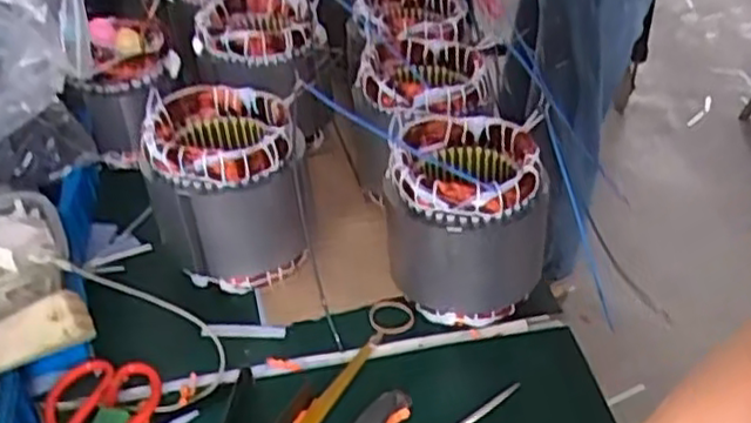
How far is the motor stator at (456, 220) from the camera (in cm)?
78.9
